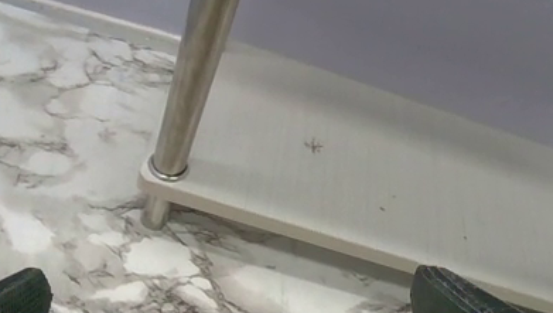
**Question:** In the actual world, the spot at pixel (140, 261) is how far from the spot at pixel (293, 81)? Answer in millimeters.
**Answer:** 219 mm

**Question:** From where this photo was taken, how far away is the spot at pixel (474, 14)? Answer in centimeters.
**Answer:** 63.7 cm

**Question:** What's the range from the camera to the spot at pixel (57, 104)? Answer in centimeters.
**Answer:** 55.2 cm

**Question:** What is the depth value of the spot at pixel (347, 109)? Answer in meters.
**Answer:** 0.571 m

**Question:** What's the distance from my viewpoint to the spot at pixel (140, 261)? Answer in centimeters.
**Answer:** 47.1 cm

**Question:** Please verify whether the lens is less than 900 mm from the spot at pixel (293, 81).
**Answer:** yes

